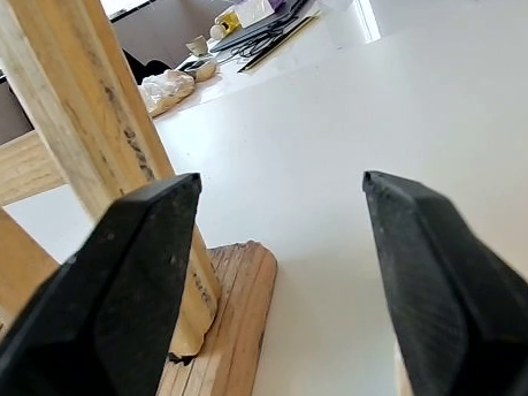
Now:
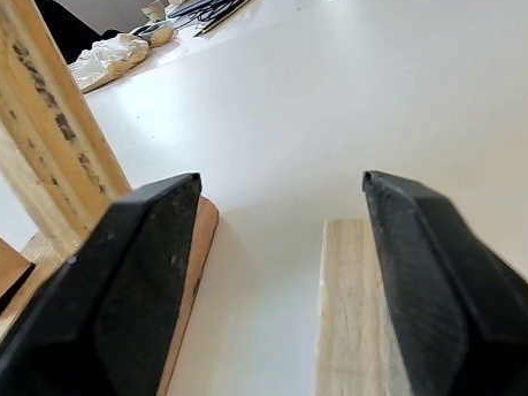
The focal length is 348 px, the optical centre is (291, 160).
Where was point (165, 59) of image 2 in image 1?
[209, 93]
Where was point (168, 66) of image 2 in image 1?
[214, 102]
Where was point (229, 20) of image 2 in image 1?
[271, 56]
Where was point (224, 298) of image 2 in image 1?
[289, 358]
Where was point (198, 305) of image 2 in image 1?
[262, 363]
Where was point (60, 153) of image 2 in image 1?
hidden
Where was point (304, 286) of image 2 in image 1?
[371, 352]
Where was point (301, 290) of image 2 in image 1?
[369, 357]
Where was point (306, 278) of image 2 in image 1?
[373, 343]
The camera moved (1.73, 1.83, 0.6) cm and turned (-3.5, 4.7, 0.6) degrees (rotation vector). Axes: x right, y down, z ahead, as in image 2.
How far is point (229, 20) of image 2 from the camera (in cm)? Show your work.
Same point in image 1: (271, 56)
Lens distortion: small
With the camera's turn undone = (271, 56) rotated by (3.5, -4.7, -0.6) degrees = (240, 32)
Disparity in y = 32 - 20 = 12 px
Pixels from centre = 32 - 160 = -128 px
Depth = (focal length * move down - pixels from centre * move ahead) / disparity = (348 * 1.83 - (-128) * 0.6) / 12 = (636.84 - (-76.8)) / 12 = 713.64 / 12 = 59.5 cm
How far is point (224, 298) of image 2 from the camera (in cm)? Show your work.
Same point in image 1: (289, 358)
Lens distortion: small
With the camera's turn undone = (289, 358) rotated by (3.5, -4.7, -0.6) degrees = (263, 332)
Disparity in x = 263 - 224 = 39 px
Pixels from centre = 263 - 291 = -28 px
Depth = (focal length * move right - pixels from centre * move ahead) / disparity = (348 * 1.73 - (-28) * 0.6) / 39 = (602.04 - (-16.8)) / 39 = 618.84 / 39 = 15.9 cm
